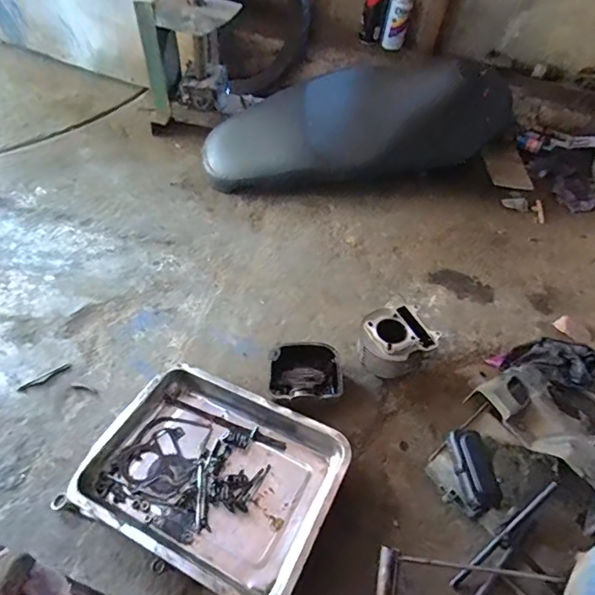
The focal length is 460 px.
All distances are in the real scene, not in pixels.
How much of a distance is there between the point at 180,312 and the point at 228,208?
342mm

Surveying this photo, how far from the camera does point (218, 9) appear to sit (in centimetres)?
108.7

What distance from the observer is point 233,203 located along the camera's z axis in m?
1.17

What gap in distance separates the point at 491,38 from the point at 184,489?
1367mm

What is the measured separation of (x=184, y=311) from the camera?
0.94 metres

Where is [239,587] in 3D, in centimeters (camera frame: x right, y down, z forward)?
(-7.4, 37.0, 58.4)

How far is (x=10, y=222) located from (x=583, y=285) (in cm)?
129.4

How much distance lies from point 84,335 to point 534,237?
3.303 feet

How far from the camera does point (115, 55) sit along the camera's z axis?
1.43 metres

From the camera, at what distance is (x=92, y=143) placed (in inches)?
50.03

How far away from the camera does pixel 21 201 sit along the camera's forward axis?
1.12 m

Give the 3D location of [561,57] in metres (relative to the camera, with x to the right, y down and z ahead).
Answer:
(0.741, -0.671, 1.281)

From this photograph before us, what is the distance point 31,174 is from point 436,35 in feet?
3.79

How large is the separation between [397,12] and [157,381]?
1.16 metres

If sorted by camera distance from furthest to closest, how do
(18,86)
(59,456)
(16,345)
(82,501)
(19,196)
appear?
(18,86), (19,196), (16,345), (59,456), (82,501)

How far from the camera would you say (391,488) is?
701 millimetres

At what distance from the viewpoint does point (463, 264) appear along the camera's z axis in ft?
3.28

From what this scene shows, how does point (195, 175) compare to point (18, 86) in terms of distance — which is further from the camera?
point (18, 86)

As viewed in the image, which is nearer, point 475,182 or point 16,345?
point 16,345

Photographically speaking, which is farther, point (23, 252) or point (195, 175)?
point (195, 175)

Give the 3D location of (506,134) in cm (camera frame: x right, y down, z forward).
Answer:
(57.9, -45.0, 126.6)

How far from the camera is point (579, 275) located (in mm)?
997

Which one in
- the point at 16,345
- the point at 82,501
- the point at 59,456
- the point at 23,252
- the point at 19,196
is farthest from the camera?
the point at 19,196
